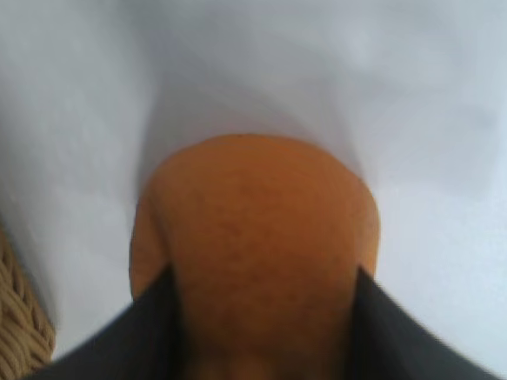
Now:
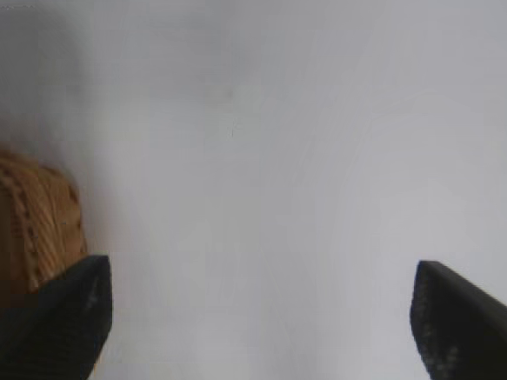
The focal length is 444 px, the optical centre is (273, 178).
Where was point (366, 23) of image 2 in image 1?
out of view
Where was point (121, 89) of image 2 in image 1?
out of view
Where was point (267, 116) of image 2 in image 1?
out of view
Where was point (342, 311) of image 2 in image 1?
out of view
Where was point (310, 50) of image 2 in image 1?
out of view
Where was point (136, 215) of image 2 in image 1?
[99, 165]
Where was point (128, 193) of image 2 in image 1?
[72, 119]
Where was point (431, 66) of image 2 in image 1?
out of view
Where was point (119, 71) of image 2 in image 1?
out of view
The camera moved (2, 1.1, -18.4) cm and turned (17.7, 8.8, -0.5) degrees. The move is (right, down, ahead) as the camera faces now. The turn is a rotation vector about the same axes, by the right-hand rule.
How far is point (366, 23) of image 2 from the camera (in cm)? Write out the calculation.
In image 1: out of view, so can't triangulate
Estimated depth ≈ 31.0 cm
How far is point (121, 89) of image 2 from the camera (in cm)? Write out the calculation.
In image 1: out of view, so can't triangulate
Estimated depth ≈ 29.4 cm
